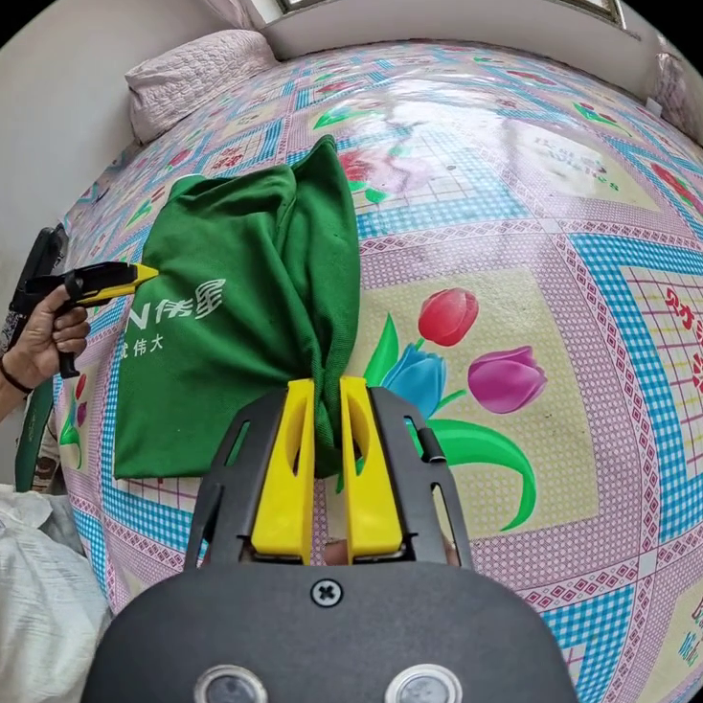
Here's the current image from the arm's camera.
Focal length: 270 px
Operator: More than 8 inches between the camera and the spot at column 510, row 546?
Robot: no
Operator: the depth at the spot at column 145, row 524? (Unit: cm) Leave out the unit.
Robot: 18.5
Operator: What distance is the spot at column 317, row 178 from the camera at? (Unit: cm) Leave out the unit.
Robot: 27.8
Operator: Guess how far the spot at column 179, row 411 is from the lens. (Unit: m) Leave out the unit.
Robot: 0.207
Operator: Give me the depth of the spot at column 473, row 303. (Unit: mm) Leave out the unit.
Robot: 187
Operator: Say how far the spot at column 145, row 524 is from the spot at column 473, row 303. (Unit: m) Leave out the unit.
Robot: 0.365
